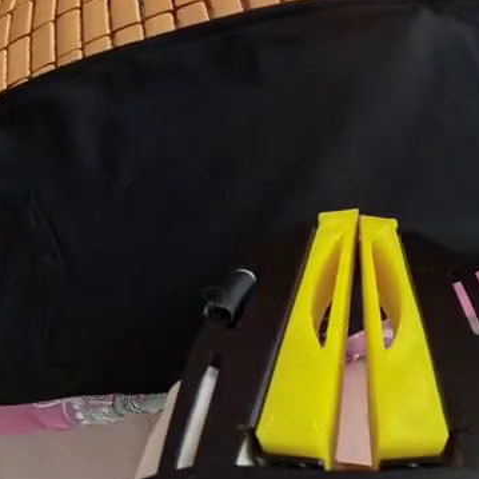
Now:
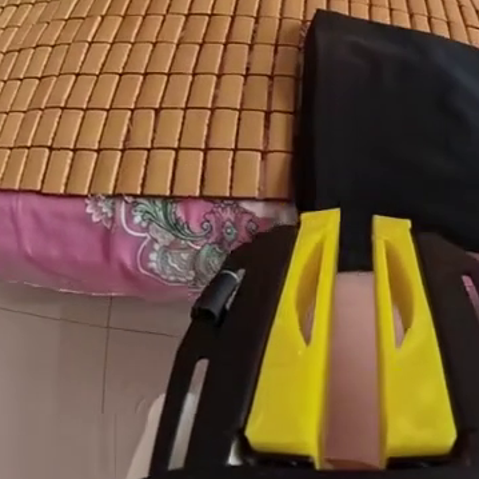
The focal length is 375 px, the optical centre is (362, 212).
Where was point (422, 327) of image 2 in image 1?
moved
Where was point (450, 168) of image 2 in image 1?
[379, 184]
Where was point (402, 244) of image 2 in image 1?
moved
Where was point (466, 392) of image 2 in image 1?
on the gripper
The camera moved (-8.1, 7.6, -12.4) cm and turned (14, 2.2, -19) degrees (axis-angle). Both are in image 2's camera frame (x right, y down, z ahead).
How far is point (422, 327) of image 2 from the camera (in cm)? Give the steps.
Match in image 1: it moved, so can't triangulate
Depth by eye ≈ 8.2 cm
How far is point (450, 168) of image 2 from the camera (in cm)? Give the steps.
Match in image 1: (379, 184)
Lens distortion: small
Corrected for the turn = (379, 184) rotated by (-14, -2.2, 19) degrees = (358, 279)
Shift in y = 279 - 168 = 111 px
Pixels from centre = 279 - 212 = 67 px
Depth = (focal length · move down - pixels from centre · move ahead) / shift = (375 · 7.6 - 67 · (-12.4)) / 111 = (2850 - (-830.8)) / 111 = 3680.8 / 111 = 33.2 cm
